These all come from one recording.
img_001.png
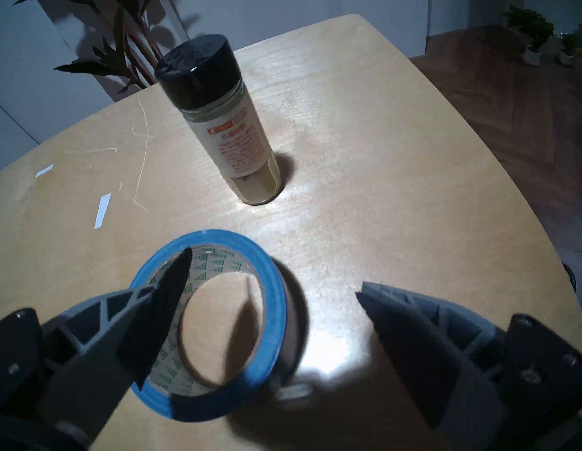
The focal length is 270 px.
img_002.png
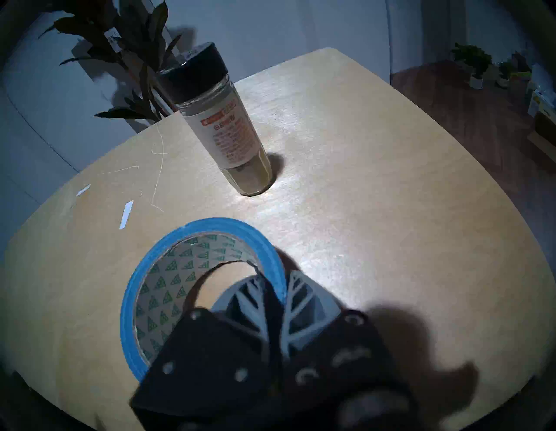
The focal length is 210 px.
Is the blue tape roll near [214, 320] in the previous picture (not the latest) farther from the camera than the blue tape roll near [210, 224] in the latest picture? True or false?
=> True.
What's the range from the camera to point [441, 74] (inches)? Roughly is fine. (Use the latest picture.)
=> 53 inches.
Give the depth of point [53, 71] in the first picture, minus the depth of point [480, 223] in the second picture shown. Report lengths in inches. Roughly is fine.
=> 39 inches.
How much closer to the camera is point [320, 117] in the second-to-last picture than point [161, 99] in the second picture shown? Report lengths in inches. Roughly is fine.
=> 37 inches.
